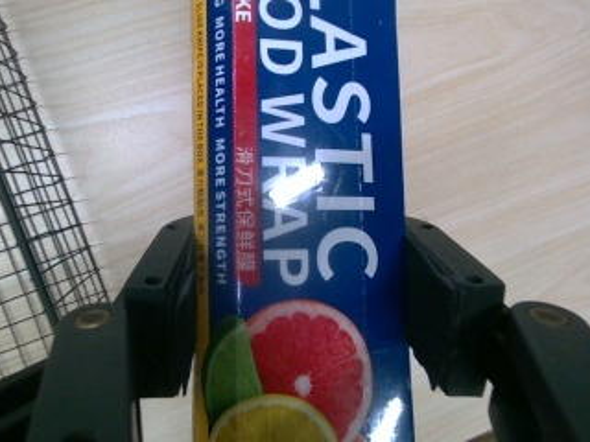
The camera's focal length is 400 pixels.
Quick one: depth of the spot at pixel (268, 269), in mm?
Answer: 78 millimetres
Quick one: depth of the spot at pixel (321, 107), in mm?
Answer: 87 millimetres
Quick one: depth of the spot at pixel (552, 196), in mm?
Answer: 272 millimetres
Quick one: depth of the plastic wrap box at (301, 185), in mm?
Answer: 83 millimetres
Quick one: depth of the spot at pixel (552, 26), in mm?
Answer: 260 millimetres
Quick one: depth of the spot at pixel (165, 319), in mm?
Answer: 69 millimetres
